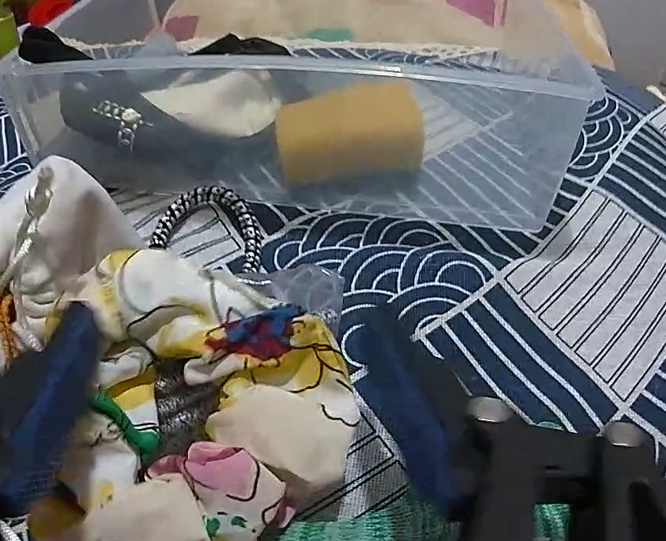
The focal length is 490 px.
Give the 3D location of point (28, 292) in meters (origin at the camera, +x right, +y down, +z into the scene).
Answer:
(-0.095, 0.010, 0.134)

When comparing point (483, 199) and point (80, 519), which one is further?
point (483, 199)

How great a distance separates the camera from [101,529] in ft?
0.279

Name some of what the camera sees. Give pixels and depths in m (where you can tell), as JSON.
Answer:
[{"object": "crumpled floral cloth", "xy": [241, 428], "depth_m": 0.099}, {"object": "tan sponge", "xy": [352, 135], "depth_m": 0.177}, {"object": "folded blanket", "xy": [360, 0], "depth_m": 0.601}, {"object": "clear plastic bin", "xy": [551, 111]}, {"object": "black-and-white cord", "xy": [220, 201]}]

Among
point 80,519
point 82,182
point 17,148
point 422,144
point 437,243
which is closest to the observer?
point 80,519

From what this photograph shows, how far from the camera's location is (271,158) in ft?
0.628

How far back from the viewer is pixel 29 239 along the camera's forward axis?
0.437 feet

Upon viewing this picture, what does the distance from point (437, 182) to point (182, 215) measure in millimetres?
110

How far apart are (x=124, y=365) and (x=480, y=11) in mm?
282

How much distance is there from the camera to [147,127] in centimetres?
18.6

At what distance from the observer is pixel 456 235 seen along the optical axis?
0.201 m

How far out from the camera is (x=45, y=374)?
0.080 meters

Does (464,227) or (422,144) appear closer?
(422,144)

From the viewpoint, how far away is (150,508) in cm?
8.8

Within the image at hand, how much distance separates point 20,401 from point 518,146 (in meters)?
0.171

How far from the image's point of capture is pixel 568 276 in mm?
184

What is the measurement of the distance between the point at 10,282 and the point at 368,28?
1.822 ft

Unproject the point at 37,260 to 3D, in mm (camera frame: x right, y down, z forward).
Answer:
(-92, -1, 135)
